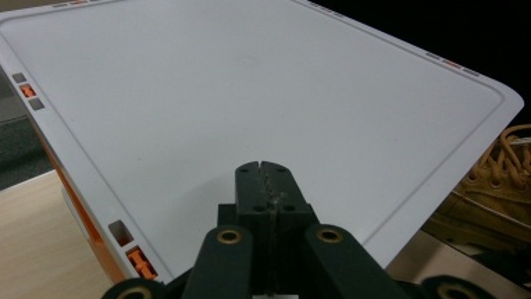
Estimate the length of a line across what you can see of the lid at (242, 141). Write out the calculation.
Actual span ≈ 20.8 cm
Edge pixels: (46, 141), (492, 141)
Apparent span = 492 - 46 = 446 px
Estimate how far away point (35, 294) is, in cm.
24.2
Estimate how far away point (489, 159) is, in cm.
27.9
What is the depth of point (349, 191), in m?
0.122
